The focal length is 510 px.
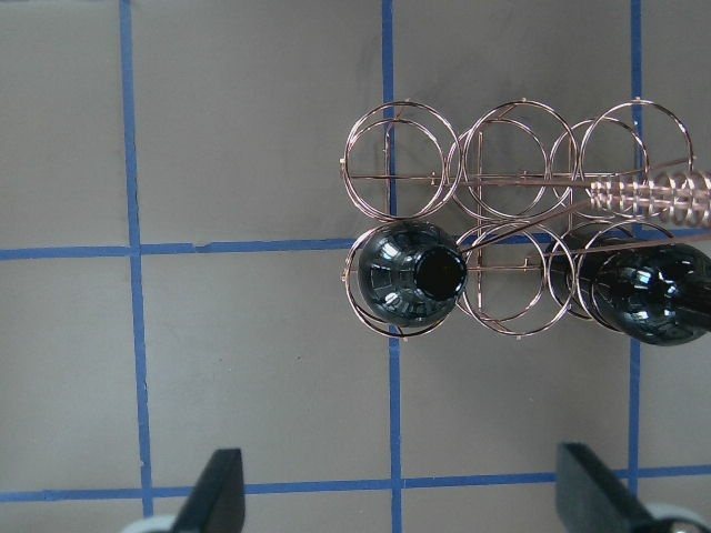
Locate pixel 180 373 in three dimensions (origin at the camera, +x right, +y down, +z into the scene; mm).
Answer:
(-175, 106, 494)

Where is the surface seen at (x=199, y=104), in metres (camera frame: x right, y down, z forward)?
(-0.151, -0.147, 0.478)

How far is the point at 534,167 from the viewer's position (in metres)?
0.49

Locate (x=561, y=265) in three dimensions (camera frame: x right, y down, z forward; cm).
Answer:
(16.8, 0.2, 43.2)

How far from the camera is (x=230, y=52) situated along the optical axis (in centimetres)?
47.5

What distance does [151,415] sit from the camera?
0.50 meters

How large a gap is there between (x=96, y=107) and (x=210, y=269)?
18.3 cm

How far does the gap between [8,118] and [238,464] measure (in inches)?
19.10

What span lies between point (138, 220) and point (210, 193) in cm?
7.3

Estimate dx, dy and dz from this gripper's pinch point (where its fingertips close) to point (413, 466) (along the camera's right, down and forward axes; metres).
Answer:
(0.040, 0.141, 0.347)

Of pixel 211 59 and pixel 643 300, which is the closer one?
pixel 643 300

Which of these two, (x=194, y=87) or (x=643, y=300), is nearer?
(x=643, y=300)

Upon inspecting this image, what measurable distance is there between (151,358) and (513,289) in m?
0.35

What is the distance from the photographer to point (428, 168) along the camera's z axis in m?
0.49

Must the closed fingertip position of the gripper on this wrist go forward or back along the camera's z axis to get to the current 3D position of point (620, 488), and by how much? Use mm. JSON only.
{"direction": "back", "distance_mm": 42}

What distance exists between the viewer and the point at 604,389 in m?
0.51

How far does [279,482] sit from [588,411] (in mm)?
313

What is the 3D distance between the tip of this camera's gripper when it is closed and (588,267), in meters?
0.28

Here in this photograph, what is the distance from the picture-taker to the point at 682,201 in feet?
0.56

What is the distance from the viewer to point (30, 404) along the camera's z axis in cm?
49.2

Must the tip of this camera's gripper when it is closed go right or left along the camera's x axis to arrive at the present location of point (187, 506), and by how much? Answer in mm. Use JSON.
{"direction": "left", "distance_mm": 49}

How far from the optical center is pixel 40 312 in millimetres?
487

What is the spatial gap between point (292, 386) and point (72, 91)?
345 mm

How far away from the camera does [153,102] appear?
0.48m
